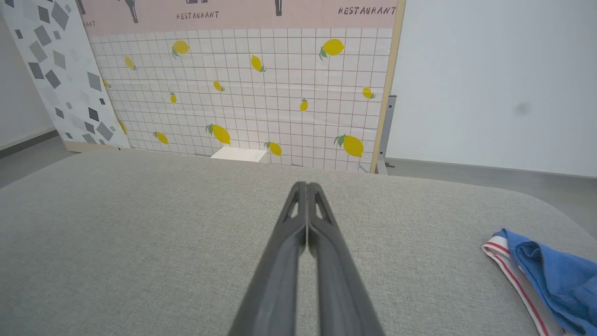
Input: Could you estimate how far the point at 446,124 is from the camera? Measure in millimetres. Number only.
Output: 976
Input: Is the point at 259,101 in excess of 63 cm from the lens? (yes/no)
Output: Yes.
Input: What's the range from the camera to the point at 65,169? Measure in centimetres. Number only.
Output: 48.1
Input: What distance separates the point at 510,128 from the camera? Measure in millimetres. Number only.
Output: 923
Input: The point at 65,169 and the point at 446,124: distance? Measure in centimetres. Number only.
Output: 124.7
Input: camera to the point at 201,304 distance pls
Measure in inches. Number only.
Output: 8.9
